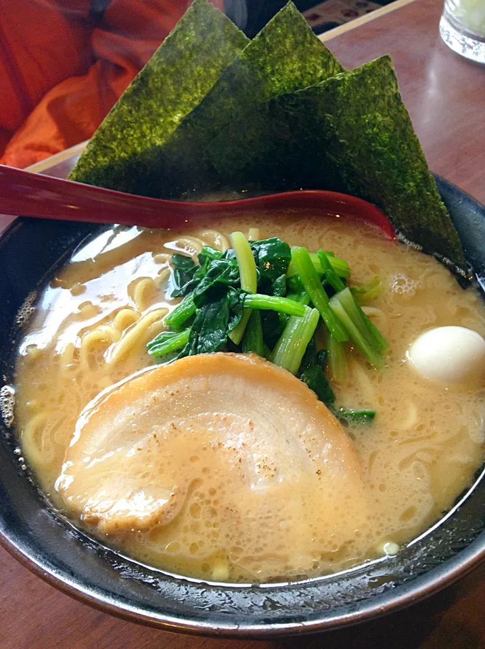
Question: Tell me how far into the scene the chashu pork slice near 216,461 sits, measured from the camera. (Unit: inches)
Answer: 10 inches

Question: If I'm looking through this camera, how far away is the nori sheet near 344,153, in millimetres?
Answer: 324 millimetres

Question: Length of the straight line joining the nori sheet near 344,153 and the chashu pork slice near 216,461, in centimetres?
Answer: 14 centimetres

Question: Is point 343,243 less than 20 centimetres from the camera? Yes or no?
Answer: no

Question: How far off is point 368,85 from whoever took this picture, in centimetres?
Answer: 30 centimetres

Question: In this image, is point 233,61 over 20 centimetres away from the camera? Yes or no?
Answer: yes

